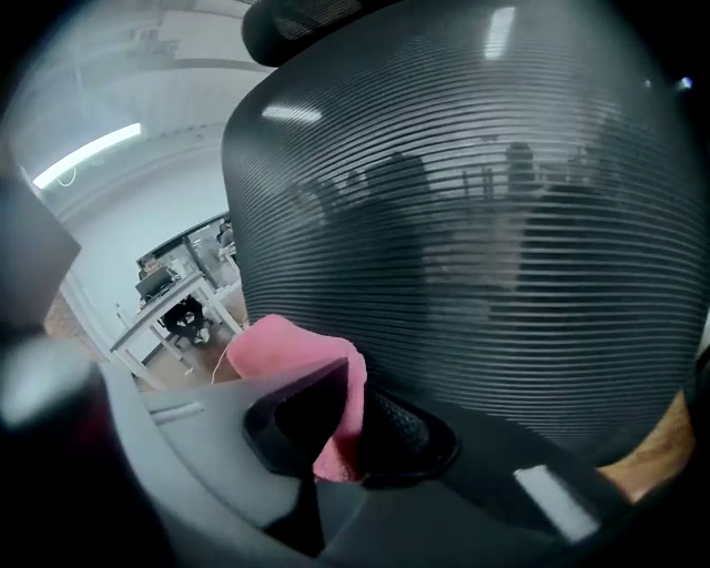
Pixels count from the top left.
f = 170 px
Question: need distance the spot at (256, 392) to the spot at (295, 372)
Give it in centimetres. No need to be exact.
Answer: 2 centimetres.

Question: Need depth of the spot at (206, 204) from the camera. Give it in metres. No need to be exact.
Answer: 2.33 metres.

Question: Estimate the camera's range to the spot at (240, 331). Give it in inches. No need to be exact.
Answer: 44 inches.

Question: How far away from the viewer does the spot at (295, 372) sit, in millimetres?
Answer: 64 millimetres.

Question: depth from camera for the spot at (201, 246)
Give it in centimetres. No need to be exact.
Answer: 242 centimetres.

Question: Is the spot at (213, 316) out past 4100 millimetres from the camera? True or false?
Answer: False.

